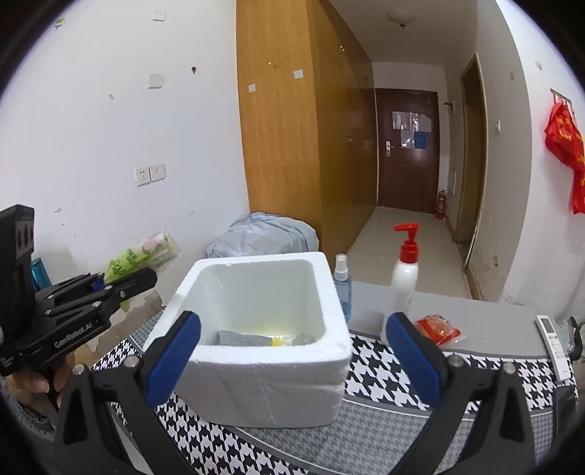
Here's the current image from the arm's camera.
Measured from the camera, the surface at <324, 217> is 5.0 feet away.
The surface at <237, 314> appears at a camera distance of 1.0 feet.
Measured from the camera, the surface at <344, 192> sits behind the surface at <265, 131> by 1.6 feet.
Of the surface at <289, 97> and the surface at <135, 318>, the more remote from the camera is the surface at <289, 97>.
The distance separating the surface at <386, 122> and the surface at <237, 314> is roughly 12.3 feet.
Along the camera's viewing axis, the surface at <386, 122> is 9.8 feet out.
